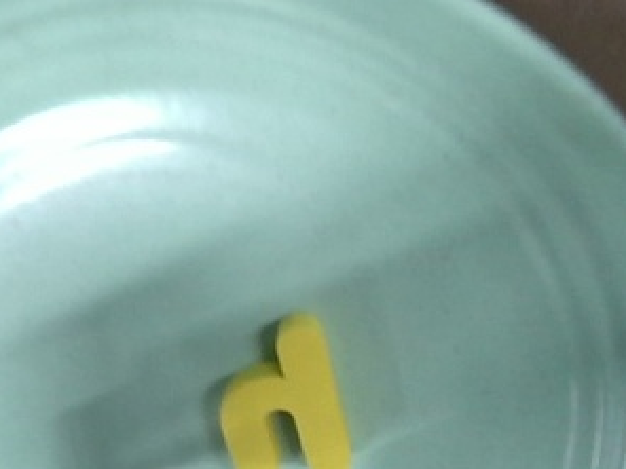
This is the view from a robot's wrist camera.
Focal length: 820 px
<question>Is the point at x=576, y=144 less than 60 mm away from where the picture was taken? Answer yes or no.</question>
<answer>No</answer>
<question>what is distance of the point at x=242, y=440 to the camera
Answer in mm. Number only.</question>
<answer>158</answer>
<question>Taking depth into account, what's the distance between the point at x=417, y=36 and the point at x=597, y=303 in mm? Number only.</question>
<answer>55</answer>
